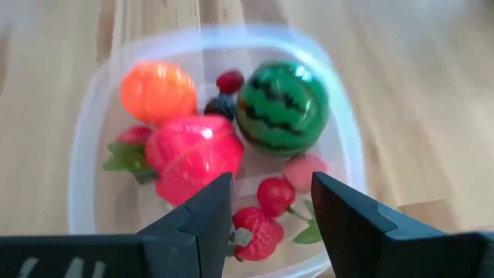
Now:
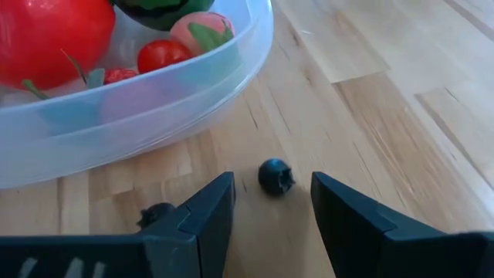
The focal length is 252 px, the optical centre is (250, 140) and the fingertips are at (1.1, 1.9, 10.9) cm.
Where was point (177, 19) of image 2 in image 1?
[288, 158]
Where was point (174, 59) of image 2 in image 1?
[286, 200]
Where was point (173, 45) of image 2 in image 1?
[284, 185]
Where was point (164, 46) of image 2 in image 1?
[277, 186]
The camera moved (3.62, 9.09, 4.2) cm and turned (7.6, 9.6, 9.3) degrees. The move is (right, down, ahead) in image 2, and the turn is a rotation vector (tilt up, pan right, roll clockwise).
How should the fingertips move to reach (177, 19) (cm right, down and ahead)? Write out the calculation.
In image 1: (288, 158)
Lens distortion: small
With the camera's turn undone = (288, 158) rotated by (-7.6, -9.6, -9.3) degrees = (251, 189)
Disparity in y = 189 - 19 = 170 px
Pixels from centre = 189 - 140 = 49 px
Depth = (focal length * move down - pixels from centre * move ahead) / disparity = (252 * 9.09 - 49 * 4.2) / 170 = (2290.68 - 205.8) / 170 = 2084.88 / 170 = 12.3 cm
Right of the camera = (x - centre x) * depth / focal length = (177 - 250) * 12.3 / 252 = -3.6 cm
Down from the camera = (y - centre y) * depth / focal length = (19 - 140) * 12.3 / 252 = -5.9 cm
Offset = (right, down, depth) - fingertips = (-3.6, -5.9, 12.3) - (1.1, 1.9, 10.9) = (-4.7, -7.8, 1.4) cm
If I closed now, would that point be between the fingertips? no
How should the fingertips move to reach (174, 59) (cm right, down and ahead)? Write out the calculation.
In image 1: (286, 200)
Lens distortion: small
With the camera's turn undone = (286, 200) rotated by (-7.6, -9.6, -9.3) degrees = (256, 232)
Disparity in y = 232 - 59 = 173 px
Pixels from centre = 232 - 140 = 92 px
Depth = (focal length * move down - pixels from centre * move ahead) / disparity = (252 * 9.09 - 92 * 4.2) / 173 = (2290.68 - 386.4) / 173 = 1904.28 / 173 = 11.0 cm
Right of the camera = (x - centre x) * depth / focal length = (174 - 250) * 11.0 / 252 = -3.3 cm
Down from the camera = (y - centre y) * depth / focal length = (59 - 140) * 11.0 / 252 = -3.5 cm
Offset = (right, down, depth) - fingertips = (-3.3, -3.5, 11.0) - (1.1, 1.9, 10.9) = (-4.4, -5.4, 0.1) cm
If I closed now, would that point be between the fingertips? no
